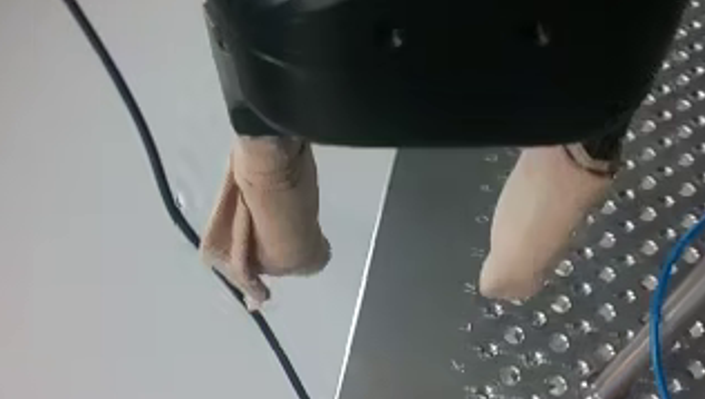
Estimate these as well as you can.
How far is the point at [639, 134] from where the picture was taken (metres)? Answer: The camera is 0.372 metres from the point at [639, 134].
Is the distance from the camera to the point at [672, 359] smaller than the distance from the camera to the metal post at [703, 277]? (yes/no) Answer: no
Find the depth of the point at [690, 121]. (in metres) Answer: I'd estimate 0.378 metres.
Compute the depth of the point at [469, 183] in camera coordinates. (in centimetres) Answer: Looks like 35.6 centimetres.
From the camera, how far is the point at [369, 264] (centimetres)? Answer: Maybe 33.1 centimetres.
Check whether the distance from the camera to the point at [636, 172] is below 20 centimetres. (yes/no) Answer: no
